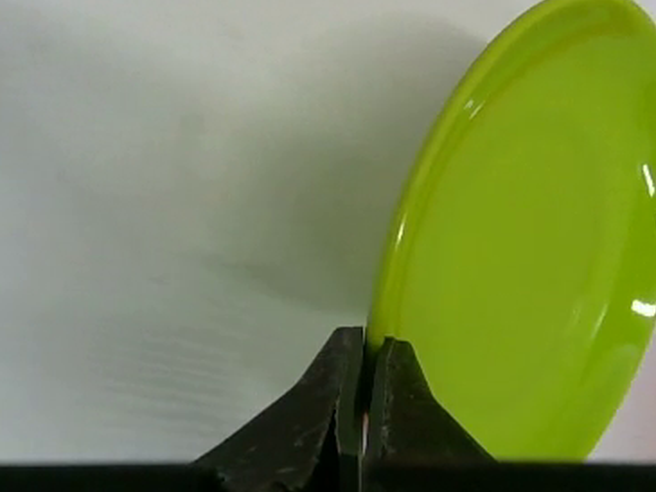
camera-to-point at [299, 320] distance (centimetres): 24.0
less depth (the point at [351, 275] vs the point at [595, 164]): point at [595, 164]
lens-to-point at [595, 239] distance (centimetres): 22.0
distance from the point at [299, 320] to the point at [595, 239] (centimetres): 10.1
